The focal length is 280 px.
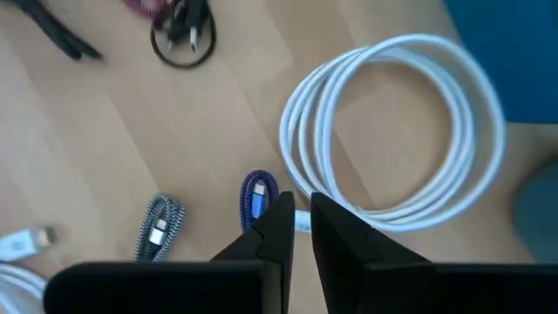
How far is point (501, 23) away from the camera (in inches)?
7.02

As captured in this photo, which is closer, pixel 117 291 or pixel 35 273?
pixel 117 291

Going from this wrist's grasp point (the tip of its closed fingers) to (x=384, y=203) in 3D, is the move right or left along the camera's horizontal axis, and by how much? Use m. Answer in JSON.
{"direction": "right", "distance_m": 0.071}

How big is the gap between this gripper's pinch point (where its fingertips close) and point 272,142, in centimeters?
11.2

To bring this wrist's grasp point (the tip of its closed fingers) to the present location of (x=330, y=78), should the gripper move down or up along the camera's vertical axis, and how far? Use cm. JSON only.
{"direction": "up", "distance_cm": 7.5}

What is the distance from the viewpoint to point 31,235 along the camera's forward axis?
0.209 metres

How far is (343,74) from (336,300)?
0.524ft

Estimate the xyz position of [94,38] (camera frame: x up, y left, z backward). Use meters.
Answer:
(0.090, 0.141, -0.217)

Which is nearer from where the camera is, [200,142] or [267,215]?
[267,215]

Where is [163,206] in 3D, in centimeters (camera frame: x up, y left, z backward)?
(-3.7, 8.3, -20.6)

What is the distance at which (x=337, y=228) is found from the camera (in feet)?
0.247

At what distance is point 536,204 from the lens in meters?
0.198

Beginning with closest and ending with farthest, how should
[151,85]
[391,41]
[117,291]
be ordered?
[117,291], [391,41], [151,85]

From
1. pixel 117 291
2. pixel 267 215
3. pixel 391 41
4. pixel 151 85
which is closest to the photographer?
pixel 117 291

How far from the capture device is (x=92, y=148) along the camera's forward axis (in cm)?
21.6

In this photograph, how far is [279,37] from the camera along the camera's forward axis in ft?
0.714

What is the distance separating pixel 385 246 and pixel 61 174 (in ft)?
0.799

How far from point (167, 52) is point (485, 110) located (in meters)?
0.249

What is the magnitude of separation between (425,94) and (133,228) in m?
0.247

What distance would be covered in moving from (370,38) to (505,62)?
9.0 cm

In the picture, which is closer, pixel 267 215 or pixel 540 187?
pixel 267 215

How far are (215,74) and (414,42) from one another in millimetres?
147

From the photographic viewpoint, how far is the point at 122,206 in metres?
0.216

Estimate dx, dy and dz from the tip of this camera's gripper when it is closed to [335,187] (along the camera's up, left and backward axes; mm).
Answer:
(-5, -31, -96)

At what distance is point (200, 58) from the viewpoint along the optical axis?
8.53 inches

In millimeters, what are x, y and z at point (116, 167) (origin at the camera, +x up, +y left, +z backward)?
(-9, 123, -216)

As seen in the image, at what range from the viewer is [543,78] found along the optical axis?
0.168 m
